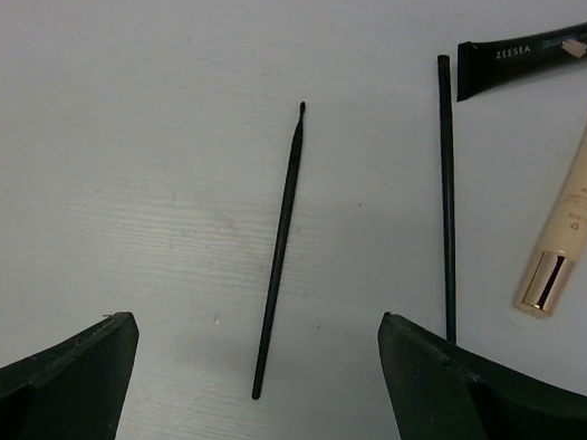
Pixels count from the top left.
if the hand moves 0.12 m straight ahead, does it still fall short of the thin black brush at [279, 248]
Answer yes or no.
No.
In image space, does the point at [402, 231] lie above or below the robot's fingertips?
Above.
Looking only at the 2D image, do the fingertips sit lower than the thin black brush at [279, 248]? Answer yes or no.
Yes.
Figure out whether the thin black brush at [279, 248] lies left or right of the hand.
Right.
